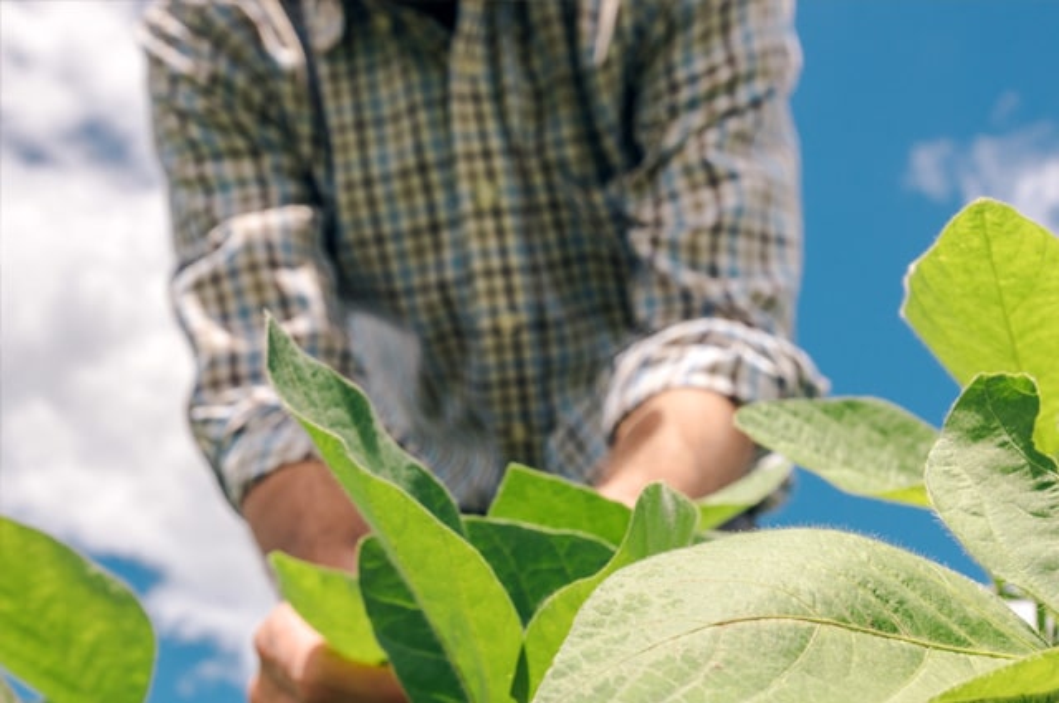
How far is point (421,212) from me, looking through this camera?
roughly 153.1 cm
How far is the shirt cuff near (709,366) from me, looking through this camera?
roughly 127.5 cm
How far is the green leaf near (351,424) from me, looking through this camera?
roughly 58.3 cm
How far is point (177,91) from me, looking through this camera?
roughly 150.0 cm
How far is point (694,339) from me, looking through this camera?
roughly 131.0 cm
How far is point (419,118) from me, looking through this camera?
roughly 155.8 cm
